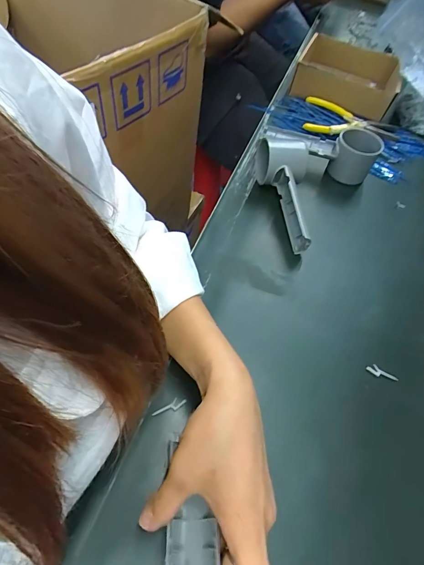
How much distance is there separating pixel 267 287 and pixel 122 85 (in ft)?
0.935

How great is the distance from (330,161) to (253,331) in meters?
0.274

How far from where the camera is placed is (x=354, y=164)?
0.467 meters

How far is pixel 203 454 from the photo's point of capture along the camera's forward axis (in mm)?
208

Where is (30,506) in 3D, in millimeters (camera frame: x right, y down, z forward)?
(-63, 77, 121)

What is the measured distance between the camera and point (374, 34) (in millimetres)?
781

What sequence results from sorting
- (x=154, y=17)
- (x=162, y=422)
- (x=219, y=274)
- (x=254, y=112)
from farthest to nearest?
(x=254, y=112) > (x=154, y=17) > (x=219, y=274) > (x=162, y=422)

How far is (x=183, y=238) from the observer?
13.16 inches

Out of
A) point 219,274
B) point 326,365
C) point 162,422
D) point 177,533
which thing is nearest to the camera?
point 177,533

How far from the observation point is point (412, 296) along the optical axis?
39.1 centimetres

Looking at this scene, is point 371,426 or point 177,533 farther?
point 371,426

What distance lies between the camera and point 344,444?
12.06 inches

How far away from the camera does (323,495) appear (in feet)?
0.943

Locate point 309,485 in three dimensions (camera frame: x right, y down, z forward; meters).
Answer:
(0.081, 0.169, 0.291)

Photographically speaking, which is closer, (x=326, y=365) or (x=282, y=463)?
(x=282, y=463)

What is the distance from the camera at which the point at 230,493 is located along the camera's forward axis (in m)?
0.199

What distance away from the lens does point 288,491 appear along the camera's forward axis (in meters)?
0.288

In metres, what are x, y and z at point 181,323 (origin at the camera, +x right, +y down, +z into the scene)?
(-0.024, 0.031, 0.269)

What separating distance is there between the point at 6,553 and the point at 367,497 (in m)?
0.265

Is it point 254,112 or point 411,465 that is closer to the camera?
point 411,465

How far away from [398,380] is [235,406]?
196 millimetres

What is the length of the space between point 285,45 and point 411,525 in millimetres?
1531

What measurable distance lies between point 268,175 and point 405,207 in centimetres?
18.9
